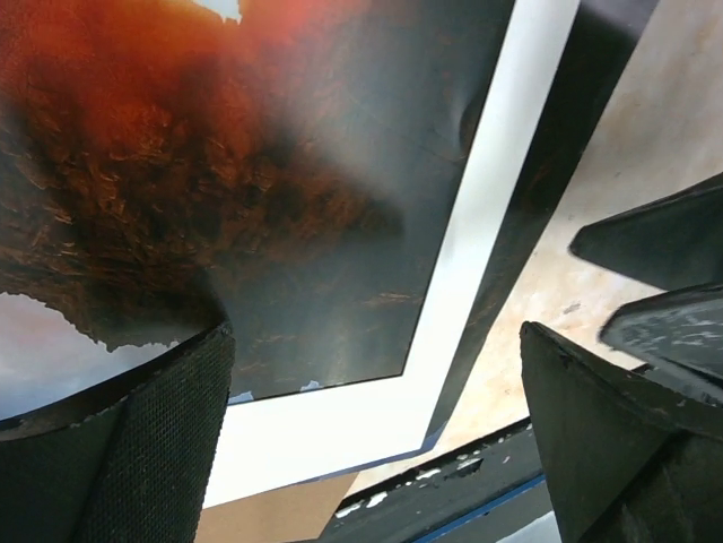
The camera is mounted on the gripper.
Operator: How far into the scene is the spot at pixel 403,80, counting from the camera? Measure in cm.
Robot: 14.0 centimeters.
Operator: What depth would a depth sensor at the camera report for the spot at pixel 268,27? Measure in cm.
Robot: 11.7 centimeters.
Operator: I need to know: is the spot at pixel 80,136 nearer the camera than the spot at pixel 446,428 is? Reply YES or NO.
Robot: YES.
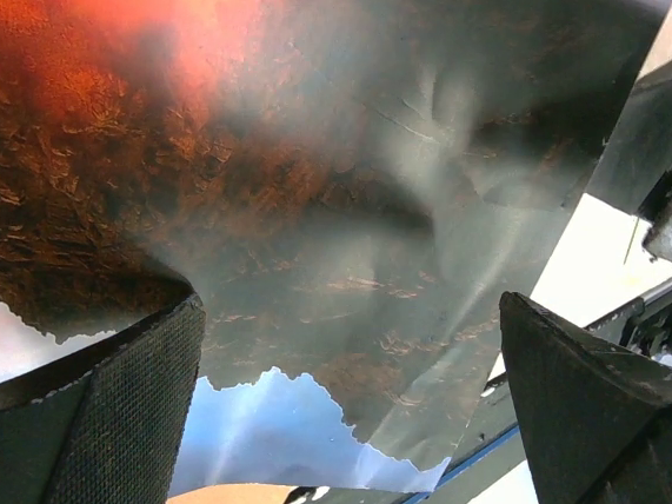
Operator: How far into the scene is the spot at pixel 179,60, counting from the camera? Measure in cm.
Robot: 11.8 centimeters.
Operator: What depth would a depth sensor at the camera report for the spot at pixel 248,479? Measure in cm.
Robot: 20.8 centimeters.
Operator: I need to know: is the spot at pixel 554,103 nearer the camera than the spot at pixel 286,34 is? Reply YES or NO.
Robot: NO.
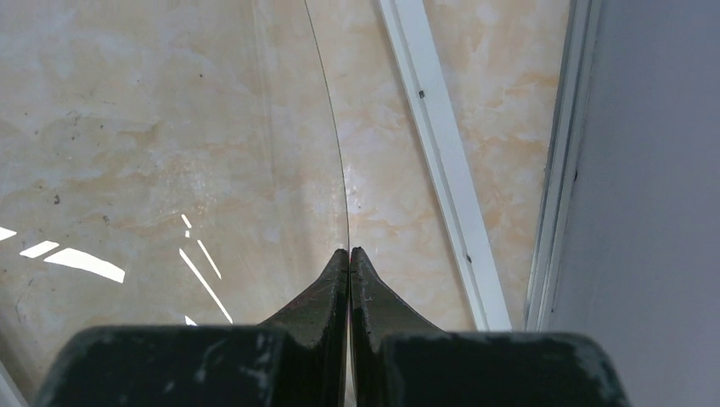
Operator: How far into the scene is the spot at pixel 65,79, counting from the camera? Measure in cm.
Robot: 21.8 centimeters.
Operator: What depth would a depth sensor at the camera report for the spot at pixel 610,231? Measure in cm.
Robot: 31.2 centimeters.
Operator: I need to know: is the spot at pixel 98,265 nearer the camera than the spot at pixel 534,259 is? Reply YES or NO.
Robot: YES.
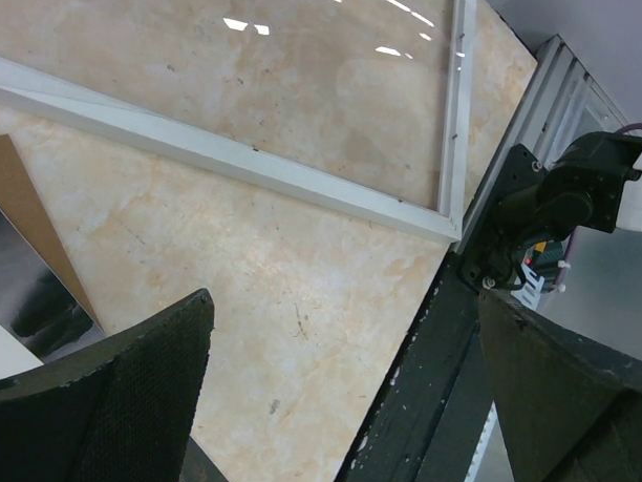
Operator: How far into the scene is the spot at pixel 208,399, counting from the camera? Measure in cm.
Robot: 33.6 centimeters.
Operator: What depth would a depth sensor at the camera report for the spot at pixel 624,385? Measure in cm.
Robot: 7.1 centimeters.
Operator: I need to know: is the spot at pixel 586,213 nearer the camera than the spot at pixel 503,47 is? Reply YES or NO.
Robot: YES.
